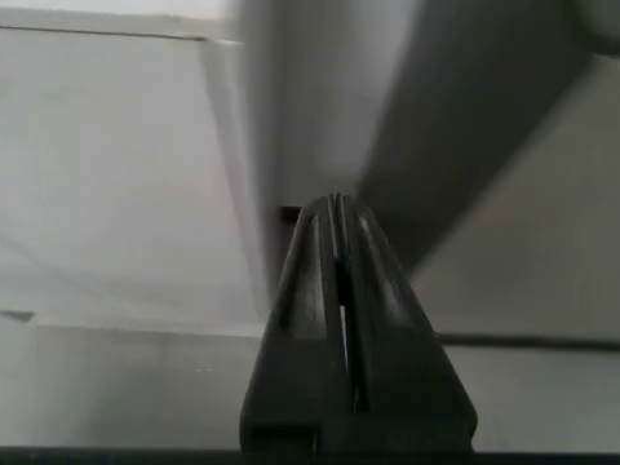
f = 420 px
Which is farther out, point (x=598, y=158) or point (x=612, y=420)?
point (x=612, y=420)

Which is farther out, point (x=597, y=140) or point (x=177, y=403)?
point (x=177, y=403)

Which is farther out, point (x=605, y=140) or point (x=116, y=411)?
point (x=116, y=411)

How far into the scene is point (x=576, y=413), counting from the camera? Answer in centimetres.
approx. 101.1 cm

